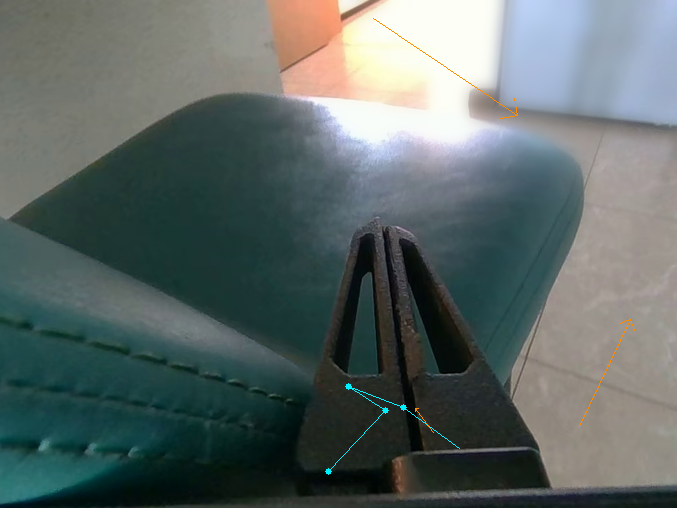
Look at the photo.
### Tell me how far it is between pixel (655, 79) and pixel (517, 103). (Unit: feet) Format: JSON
{"estimate_ft": 1.5}

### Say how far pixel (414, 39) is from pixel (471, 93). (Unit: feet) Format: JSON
{"estimate_ft": 2.4}

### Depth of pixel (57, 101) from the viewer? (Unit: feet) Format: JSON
{"estimate_ft": 1.6}

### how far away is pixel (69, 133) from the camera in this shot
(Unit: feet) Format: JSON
{"estimate_ft": 1.7}

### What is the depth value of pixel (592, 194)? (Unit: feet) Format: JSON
{"estimate_ft": 4.1}

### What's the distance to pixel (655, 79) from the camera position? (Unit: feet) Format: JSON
{"estimate_ft": 4.7}

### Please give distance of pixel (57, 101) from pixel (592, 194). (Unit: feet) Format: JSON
{"estimate_ft": 4.1}

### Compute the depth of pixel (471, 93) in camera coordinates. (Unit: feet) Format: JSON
{"estimate_ft": 6.0}

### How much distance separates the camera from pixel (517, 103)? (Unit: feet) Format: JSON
{"estimate_ft": 5.6}

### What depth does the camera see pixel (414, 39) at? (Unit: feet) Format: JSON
{"estimate_ft": 7.8}

